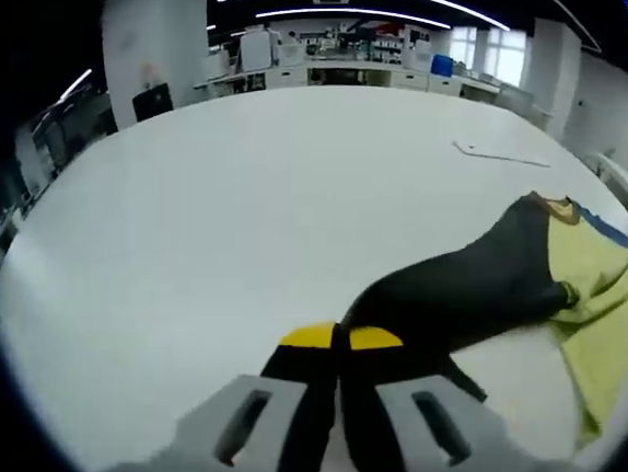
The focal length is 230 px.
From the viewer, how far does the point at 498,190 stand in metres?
0.248

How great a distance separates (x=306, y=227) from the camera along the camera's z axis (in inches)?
8.61

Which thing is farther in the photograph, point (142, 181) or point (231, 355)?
point (142, 181)

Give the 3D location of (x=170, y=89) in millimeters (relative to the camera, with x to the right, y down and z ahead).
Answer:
(-1470, -1400, 1601)

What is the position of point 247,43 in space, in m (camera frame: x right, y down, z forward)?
(-0.662, -1.723, 1.491)

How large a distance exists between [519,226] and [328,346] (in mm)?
248

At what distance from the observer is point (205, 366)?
0.424 feet

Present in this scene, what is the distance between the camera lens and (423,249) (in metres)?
0.188

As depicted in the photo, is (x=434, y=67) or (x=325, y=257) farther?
(x=434, y=67)

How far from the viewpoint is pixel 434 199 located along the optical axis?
23.7 centimetres

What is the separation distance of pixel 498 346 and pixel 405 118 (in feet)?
1.616

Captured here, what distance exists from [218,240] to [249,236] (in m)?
0.034

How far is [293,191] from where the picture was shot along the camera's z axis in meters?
0.261

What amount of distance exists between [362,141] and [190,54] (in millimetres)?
2751

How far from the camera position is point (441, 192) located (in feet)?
0.808

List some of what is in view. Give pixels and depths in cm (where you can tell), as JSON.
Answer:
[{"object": "white table", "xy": [251, 209], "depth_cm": 24.2}, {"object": "black sleeve", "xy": [469, 279], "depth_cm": 14.4}, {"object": "collar", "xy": [557, 207]}]

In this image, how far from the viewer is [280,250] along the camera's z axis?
0.657 ft

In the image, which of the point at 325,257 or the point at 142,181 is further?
the point at 142,181
